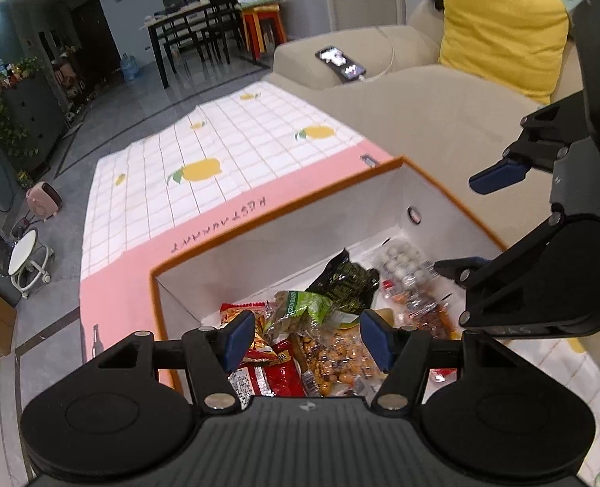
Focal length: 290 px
Now determine: the beige sofa at (424, 101) or the nut pack at (337, 356), which is farther from the camera?
=> beige sofa
The black bag at (345, 282) is how far from the beige sofa at (424, 101) in millimetres? Number only.
=> 541
distance camera the black bag at (345, 282)
(Unit: millimetres) Number only.
=> 310
Depth of point (213, 124) from the viewer in millimetres? Number only.
=> 669
Which is closer to the camera if you compare the yellow cushion at (502, 35) and the orange-rimmed white box at (266, 219)?
=> orange-rimmed white box
Compute the norm of the vector from the green raisin bag at (306, 304) to the yellow cushion at (502, 35). (Unit: millimetres) Number only.
=> 920
